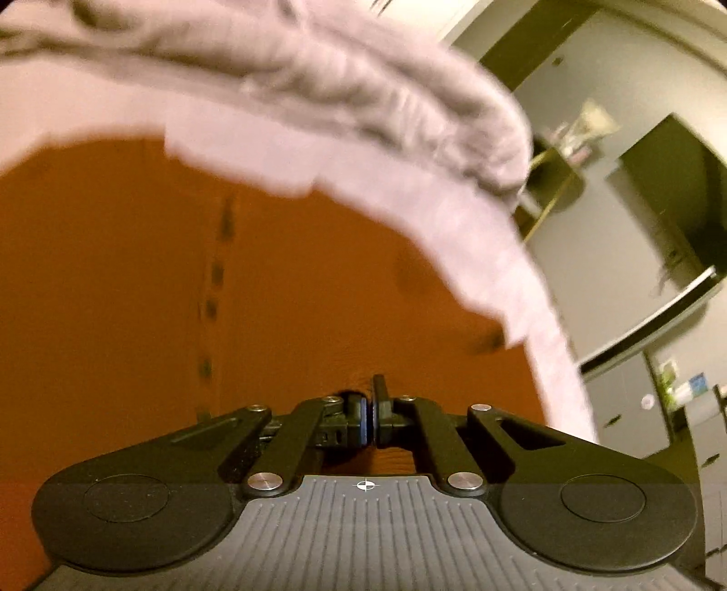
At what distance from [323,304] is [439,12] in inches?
84.33

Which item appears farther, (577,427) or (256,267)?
(577,427)

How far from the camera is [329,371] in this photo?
22.1cm

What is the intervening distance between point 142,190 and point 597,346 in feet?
6.65

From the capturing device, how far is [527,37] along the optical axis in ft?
7.99

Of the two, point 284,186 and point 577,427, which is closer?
point 284,186

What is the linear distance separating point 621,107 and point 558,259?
1260 millimetres

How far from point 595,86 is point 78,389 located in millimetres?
3019

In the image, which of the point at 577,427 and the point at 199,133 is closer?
the point at 199,133

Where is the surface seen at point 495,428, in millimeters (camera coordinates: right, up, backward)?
(34, -33, -80)

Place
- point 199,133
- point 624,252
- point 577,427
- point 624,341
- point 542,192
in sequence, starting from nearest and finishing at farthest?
point 199,133
point 577,427
point 624,341
point 624,252
point 542,192

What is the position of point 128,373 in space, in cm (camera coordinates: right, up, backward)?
(-12.5, -3.8, -14.6)

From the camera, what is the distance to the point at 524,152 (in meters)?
0.65

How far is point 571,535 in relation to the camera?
1.55 inches

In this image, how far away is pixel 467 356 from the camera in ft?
0.98

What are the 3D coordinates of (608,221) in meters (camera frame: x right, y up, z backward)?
(1.476, 0.481, -1.636)

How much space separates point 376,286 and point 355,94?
1.114 ft

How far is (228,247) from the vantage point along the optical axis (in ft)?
0.75

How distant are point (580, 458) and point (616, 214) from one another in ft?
7.19

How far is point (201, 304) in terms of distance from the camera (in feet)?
0.63

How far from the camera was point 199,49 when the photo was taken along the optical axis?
32.1 cm

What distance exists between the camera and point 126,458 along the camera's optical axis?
57mm

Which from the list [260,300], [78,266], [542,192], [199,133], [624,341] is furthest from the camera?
[542,192]
